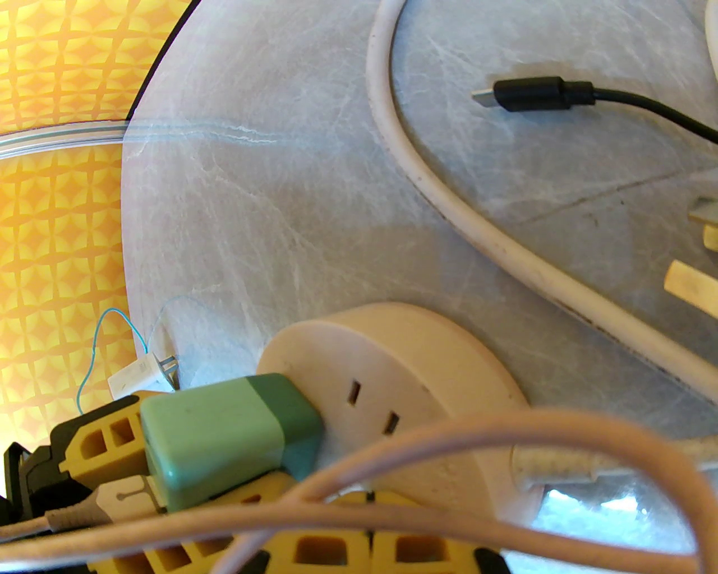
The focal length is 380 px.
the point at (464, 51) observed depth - 3.2 in
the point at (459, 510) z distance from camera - 2.8 in
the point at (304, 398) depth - 4.1 in
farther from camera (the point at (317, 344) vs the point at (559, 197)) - The point at (317, 344)
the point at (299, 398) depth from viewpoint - 4.0 in
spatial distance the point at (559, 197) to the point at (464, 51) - 1.9 in
